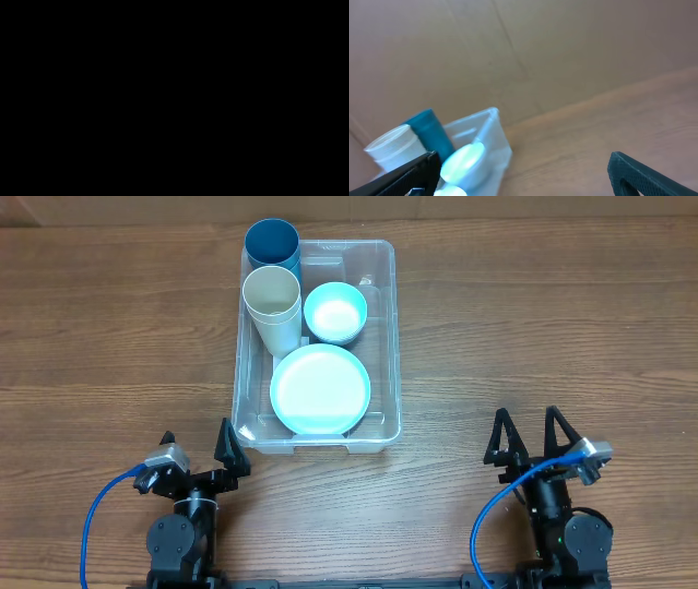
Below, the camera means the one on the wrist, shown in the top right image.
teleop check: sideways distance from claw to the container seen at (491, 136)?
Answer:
Left by 71 millimeters
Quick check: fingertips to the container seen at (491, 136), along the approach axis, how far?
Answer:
266 millimeters
